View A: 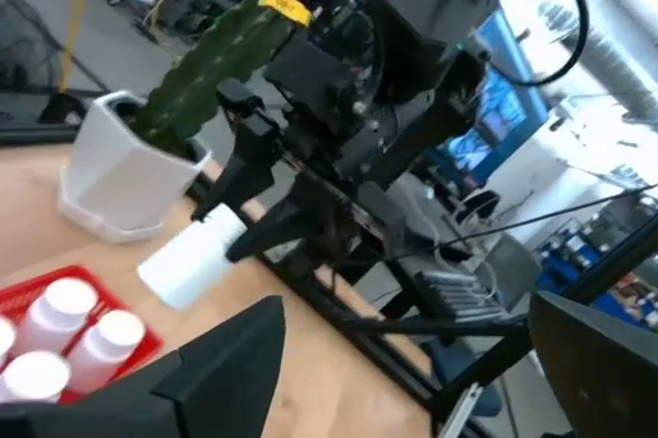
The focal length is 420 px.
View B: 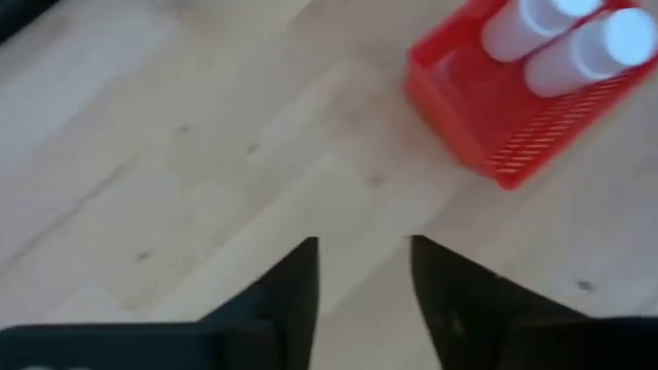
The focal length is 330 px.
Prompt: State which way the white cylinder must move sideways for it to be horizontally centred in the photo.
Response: left

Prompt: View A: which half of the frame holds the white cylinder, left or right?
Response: left

